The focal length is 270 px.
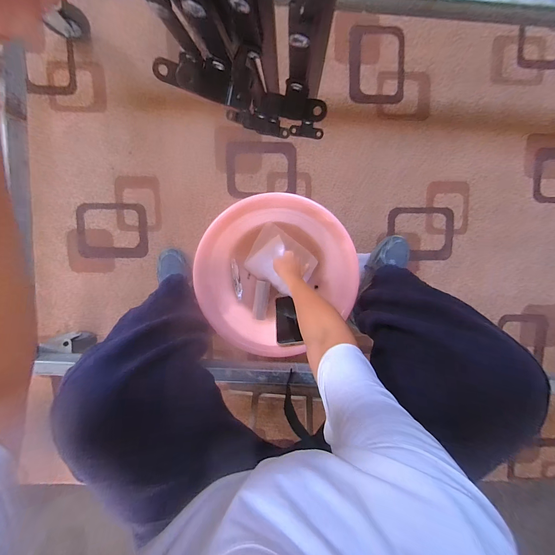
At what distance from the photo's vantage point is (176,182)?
710 mm

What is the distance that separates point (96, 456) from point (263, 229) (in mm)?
548

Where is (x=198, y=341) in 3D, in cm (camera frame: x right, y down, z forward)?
(-13.1, 10.5, 45.2)

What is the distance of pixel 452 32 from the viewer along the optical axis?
67.9 centimetres

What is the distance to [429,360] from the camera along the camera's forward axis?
0.371 meters

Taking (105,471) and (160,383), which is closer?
(105,471)

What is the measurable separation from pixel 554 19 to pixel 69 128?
1091mm

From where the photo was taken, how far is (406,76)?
2.309 ft

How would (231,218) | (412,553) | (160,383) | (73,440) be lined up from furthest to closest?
(231,218) > (160,383) > (73,440) > (412,553)

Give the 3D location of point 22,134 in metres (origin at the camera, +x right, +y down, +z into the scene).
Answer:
(-0.518, -0.290, 0.556)

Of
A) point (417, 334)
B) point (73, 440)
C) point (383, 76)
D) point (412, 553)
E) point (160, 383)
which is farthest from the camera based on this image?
point (383, 76)

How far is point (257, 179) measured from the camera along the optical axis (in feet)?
2.350

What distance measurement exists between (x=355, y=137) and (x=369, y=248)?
0.287 m

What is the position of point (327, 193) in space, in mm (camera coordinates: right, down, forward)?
(132, -225, 729)

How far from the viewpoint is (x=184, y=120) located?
0.685 meters

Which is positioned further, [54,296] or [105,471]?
[54,296]

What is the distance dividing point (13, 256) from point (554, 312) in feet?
3.645

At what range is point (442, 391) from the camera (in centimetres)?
35.5

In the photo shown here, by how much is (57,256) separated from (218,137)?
0.521 metres

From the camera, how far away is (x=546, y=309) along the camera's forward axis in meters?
0.776

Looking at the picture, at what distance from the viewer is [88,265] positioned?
28.75 inches

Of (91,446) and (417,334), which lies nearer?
(91,446)

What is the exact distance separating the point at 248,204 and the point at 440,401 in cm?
48.6
